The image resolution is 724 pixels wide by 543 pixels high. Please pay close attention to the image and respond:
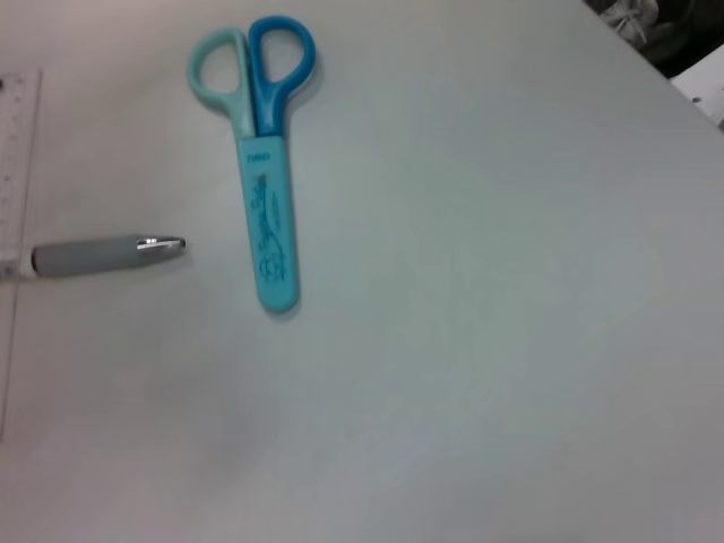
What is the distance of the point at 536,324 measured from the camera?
242 millimetres

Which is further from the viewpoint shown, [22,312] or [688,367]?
[22,312]

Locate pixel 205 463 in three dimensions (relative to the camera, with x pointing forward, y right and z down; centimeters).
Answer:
(23.9, -5.1, 6.6)

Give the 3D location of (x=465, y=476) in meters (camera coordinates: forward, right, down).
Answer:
(0.229, 0.037, 0.067)

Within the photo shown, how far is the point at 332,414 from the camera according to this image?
240 mm

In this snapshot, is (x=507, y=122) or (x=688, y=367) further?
(x=507, y=122)

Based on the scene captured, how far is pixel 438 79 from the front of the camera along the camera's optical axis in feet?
0.908

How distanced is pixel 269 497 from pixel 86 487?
6.5cm

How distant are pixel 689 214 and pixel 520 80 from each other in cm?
8.1

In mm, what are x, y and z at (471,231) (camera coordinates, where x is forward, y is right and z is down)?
(255, 43, -16)

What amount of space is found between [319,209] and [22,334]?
121 mm

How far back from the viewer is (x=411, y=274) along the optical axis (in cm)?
25.3

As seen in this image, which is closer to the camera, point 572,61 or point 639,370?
point 639,370

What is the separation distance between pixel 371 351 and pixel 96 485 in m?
0.106

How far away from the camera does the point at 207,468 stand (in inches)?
9.40

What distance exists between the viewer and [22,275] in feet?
0.859

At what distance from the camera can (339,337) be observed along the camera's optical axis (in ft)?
0.814

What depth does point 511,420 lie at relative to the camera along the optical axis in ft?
0.765

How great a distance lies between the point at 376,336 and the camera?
0.247 m

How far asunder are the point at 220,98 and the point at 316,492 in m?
0.157

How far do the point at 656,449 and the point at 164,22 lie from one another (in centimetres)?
25.6
